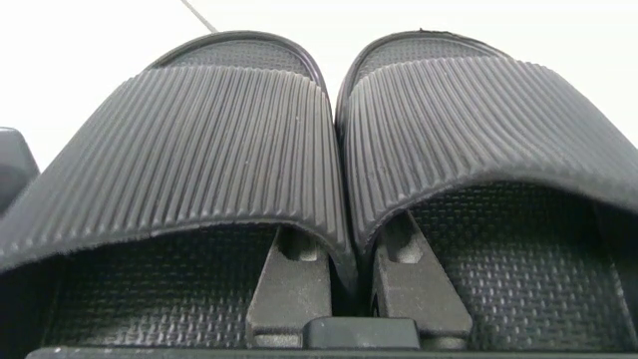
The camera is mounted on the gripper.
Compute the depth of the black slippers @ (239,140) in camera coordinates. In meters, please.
0.071
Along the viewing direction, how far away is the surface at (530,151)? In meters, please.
0.066
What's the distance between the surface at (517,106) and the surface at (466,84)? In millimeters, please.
14
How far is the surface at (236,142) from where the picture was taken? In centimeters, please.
7.0
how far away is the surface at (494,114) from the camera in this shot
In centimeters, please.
7.7
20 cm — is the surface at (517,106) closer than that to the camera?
yes
